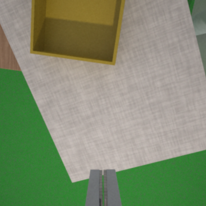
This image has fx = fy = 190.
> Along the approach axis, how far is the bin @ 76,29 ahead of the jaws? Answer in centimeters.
35.5 cm
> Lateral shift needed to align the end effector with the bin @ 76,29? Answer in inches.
Left by 2.2 in
